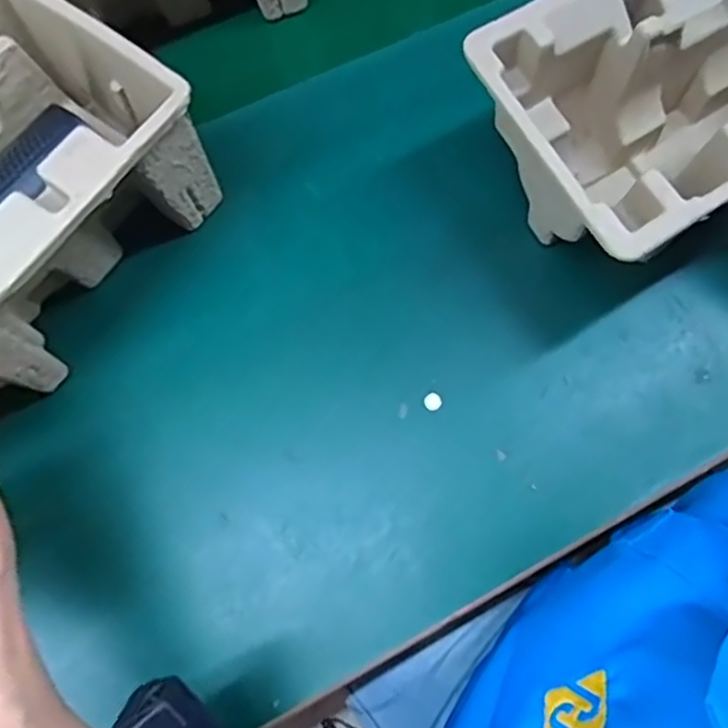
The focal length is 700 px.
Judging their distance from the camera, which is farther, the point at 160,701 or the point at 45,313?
the point at 45,313

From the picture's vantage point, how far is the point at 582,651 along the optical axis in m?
0.257

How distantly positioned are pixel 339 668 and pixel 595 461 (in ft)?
0.581

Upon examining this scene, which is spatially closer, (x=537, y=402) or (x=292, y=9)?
(x=537, y=402)

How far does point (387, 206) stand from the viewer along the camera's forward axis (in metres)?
0.445

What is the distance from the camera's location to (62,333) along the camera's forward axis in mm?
443

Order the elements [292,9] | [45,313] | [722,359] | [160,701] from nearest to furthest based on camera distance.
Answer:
[160,701], [722,359], [45,313], [292,9]

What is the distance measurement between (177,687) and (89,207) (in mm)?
214

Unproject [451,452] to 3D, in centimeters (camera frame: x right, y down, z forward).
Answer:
(5.2, 5.0, 40.6)

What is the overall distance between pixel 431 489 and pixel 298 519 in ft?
0.245

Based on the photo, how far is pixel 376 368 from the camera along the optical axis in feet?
1.394

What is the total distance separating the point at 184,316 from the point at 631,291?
0.908 feet

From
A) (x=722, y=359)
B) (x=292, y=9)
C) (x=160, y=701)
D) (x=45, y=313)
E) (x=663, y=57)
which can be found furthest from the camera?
(x=292, y=9)

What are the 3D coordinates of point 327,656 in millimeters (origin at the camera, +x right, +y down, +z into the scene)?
(-16, 153, 390)

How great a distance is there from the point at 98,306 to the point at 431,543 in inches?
9.60

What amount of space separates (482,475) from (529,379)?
63 mm

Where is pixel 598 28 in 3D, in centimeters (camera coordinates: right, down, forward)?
(12.6, -18.0, 35.1)

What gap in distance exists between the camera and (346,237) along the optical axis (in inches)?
17.73

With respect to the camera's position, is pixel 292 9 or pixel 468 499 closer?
pixel 468 499

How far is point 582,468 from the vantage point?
39.6 cm

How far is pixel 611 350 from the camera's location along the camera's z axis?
1.343ft

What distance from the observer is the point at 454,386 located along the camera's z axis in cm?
41.3

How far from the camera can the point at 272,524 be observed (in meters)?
0.404
